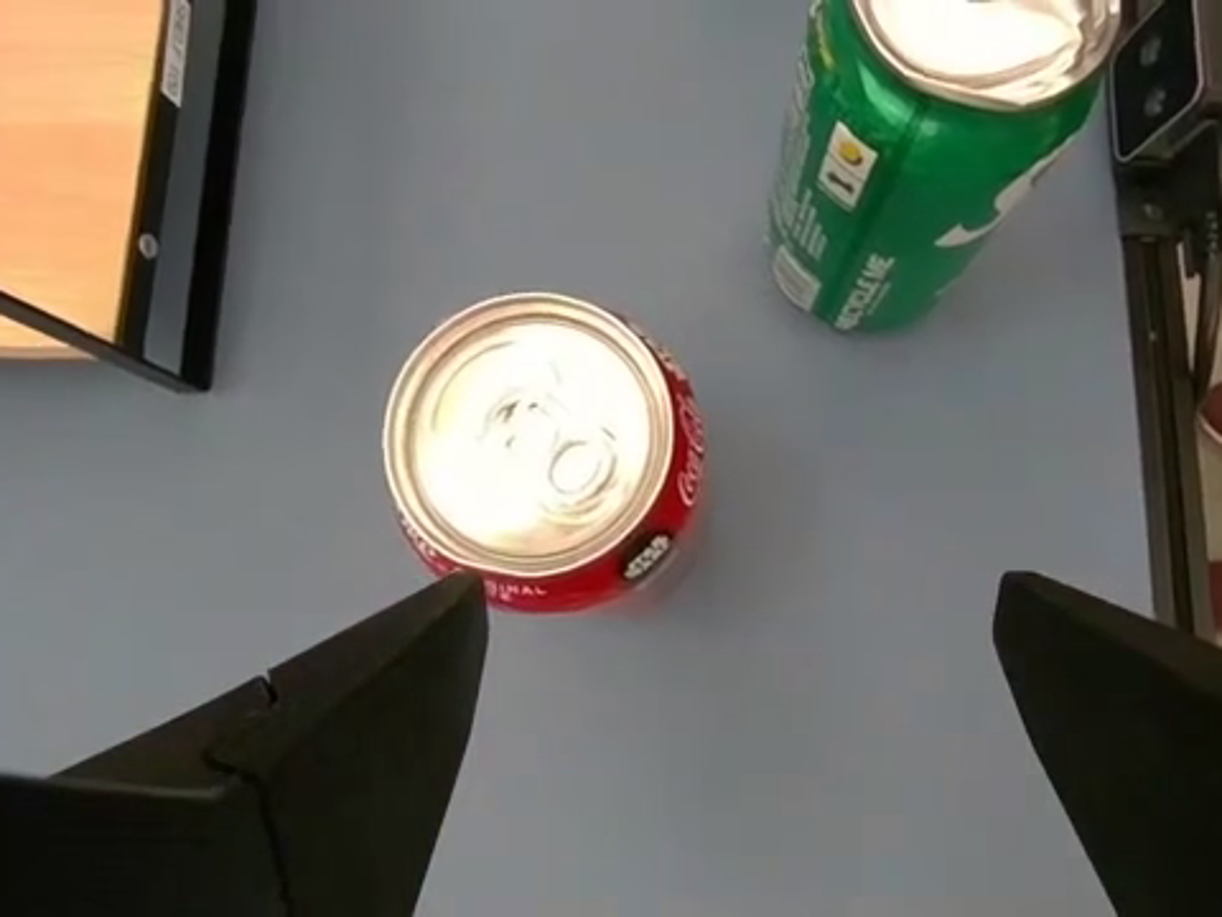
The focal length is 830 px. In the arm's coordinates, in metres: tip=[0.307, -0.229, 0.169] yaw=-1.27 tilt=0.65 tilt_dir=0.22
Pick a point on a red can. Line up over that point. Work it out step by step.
Red can: pixel (538, 454)
Where the gripper would land: (671, 673)
Offset right in the picture ≈ -0.032 m
Offset up in the picture ≈ 0.032 m
Picture right, in the arm's axes = (cos(yaw), sin(yaw)) = (cos(-1.27), sin(-1.27)) = (0.296, -0.955)
Picture up, in the arm's axes = (-sin(yaw), cos(yaw)) = (0.955, 0.296)
Move = offset right · picture right + offset up · picture up = -0.032 · (0.296, -0.955) + 0.032 · (0.955, 0.296) = (0.021, 0.040) m
Goal = tip + move = (0.307, -0.229) + (0.021, 0.040) = (0.328, -0.189) m
Length of the move = √(0.021² + 0.040²) = 0.045 m
Lined up before the move (within 0.02 m)? 0.045 ≥ 0.02, so no
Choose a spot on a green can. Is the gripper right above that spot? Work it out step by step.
Green can: pixel (927, 141)
Where the gripper would land: (671, 673)
Offset right in the picture ≈ 0.046 m
Offset up in the picture ≈ 0.102 m
Picture right, in the arm's axes = (cos(yaw), sin(yaw)) = (cos(-1.27), sin(-1.27)) = (0.296, -0.955)
Picture up, in the arm's axes = (-sin(yaw), cos(yaw)) = (0.955, 0.296)
Move = offset right · picture right + offset up · picture up = 0.046 · (0.296, -0.955) + 0.102 · (0.955, 0.296) = (0.111, -0.014) m
Goal = tip + move = (0.307, -0.229) + (0.111, -0.014) = (0.418, -0.243) m
Length of the move = √(0.111² + (-0.014)²) = 0.112 m
Lined up (within 0.02 m)? 0.112 ≥ 0.02, so no
